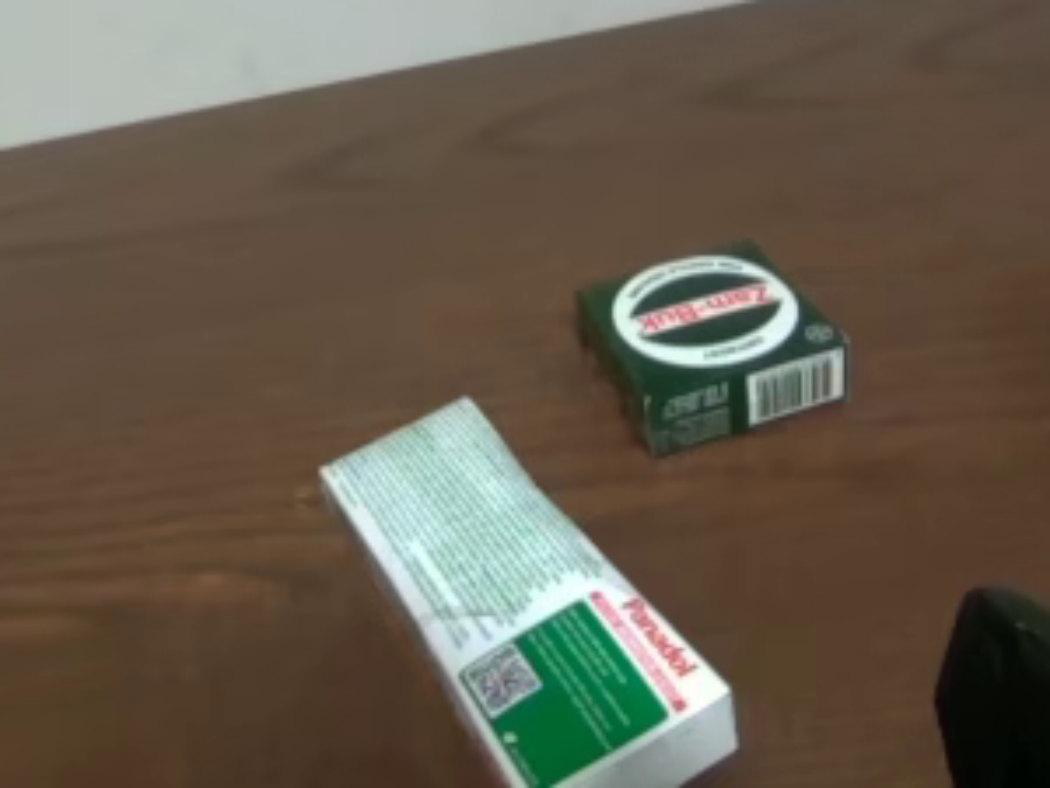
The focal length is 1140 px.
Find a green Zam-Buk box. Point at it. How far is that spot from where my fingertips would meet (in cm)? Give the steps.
Where the fingertips would meet: at (364, 653), depth: about 9.5 cm
Green Zam-Buk box: at (722, 351), depth: about 33.5 cm
Ahead = object depth - fingertip depth = 33.5 - 9.5 = 24.0 cm
Right of the fingertips: about 10.3 cm
Down from the fingertips: about -0.4 cm
Straight-line distance = sqrt(ahead^2 + right^2 + down^2) = sqrt(24.0^2 + 10.3^2 + (-0.4)^2) = 26.1 cm
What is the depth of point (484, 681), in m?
0.251
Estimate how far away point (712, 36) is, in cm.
57.2
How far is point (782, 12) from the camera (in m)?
0.580
